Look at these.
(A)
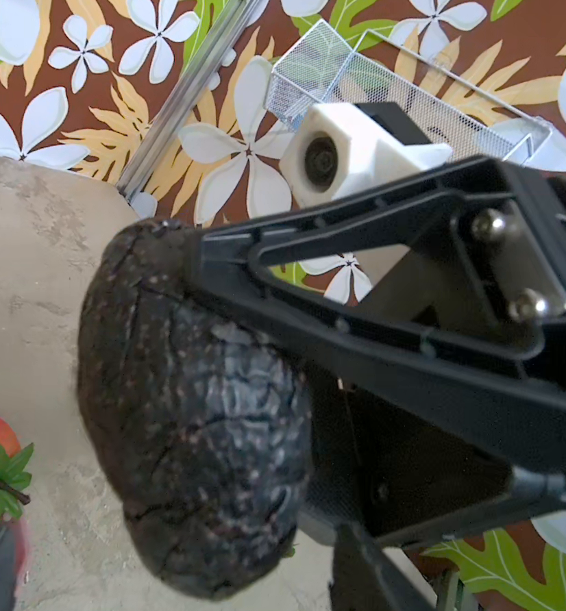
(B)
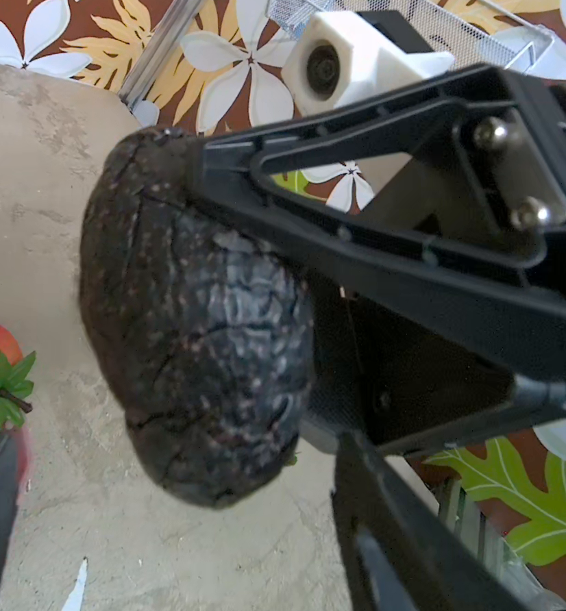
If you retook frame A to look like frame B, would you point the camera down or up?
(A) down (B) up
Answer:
(A)
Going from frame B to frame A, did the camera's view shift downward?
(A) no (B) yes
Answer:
(A)
